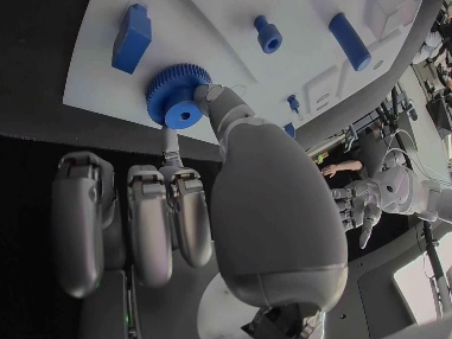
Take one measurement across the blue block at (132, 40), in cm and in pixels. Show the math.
Real size ≈ 3.1 cm
Opposite edges: (123, 70), (143, 6)
Size in pixels = sqrt((143 - 123)^2 + (70 - 6)^2) = 67 px
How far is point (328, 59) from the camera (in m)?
0.150
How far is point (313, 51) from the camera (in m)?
0.122
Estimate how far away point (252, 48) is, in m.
0.105
